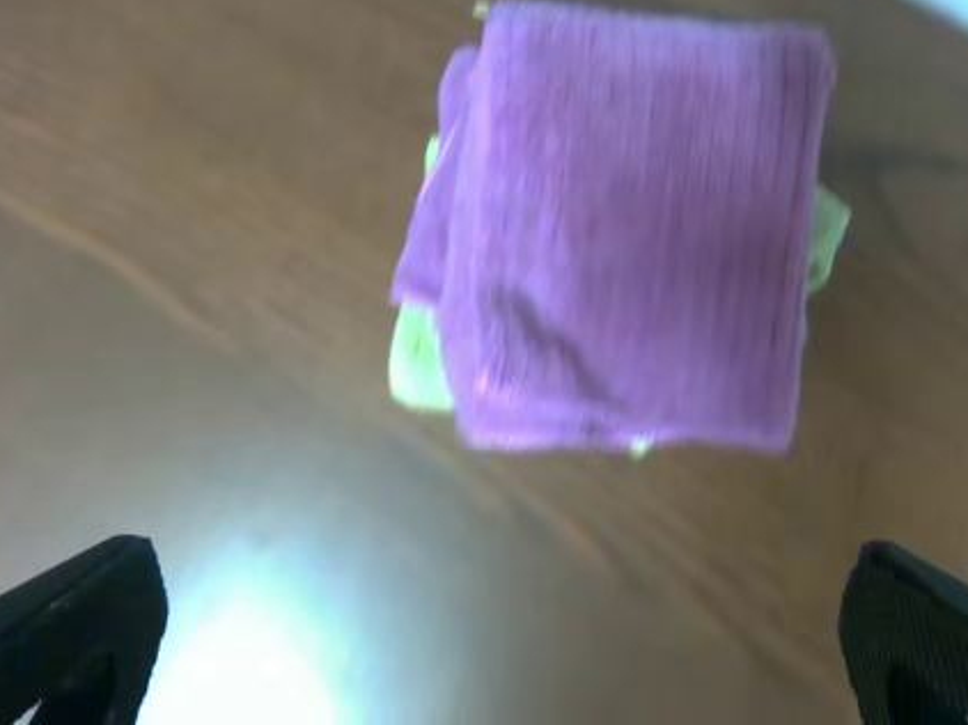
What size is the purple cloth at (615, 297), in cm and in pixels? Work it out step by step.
Real size ≈ 16.4 cm
Edge pixels: (599, 450), (645, 14)
Size in pixels = √((645 - 599)² + (450 - 14)²) = 438 px
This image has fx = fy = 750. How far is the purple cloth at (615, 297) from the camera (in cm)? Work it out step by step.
Depth = focal length × real size / size in pixels = 750 × 16.4 / 438 = 28.1 cm
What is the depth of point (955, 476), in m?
0.375
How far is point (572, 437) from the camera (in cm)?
27.6
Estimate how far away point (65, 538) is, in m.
0.362
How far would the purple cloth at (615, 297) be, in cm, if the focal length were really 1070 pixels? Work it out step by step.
Depth = focal length × real size / size in pixels = 1070 × 16.4 / 438 = 40.1 cm
